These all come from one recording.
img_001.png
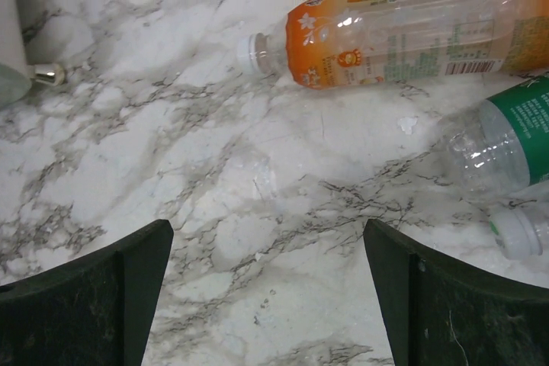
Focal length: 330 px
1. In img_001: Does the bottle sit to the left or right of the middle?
Right.
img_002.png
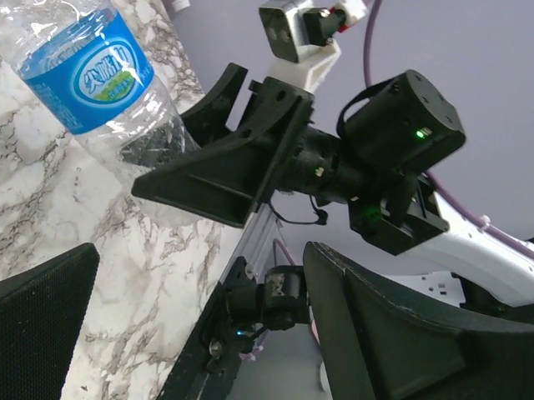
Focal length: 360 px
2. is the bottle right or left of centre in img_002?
Left.
